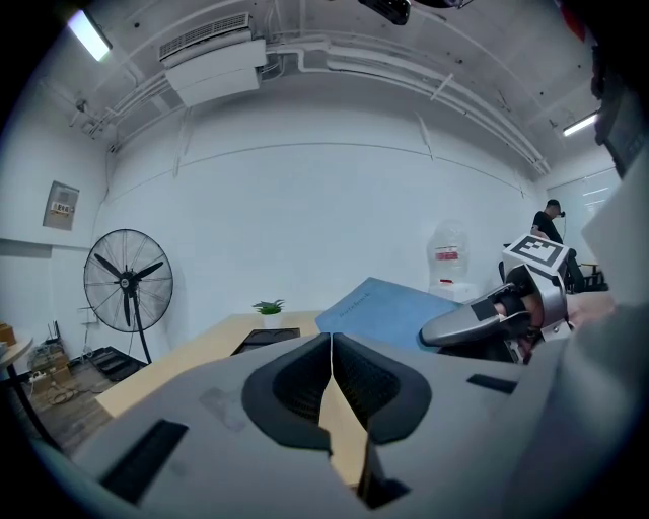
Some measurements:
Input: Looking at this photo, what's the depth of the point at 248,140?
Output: 107.0 centimeters.
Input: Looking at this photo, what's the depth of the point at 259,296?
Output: 103.4 centimeters.
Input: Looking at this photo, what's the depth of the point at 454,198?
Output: 122.8 centimeters.
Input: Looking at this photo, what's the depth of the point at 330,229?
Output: 109.6 centimeters.
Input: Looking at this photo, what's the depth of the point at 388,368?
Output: 5.5 centimeters.
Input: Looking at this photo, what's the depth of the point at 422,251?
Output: 116.4 centimeters.
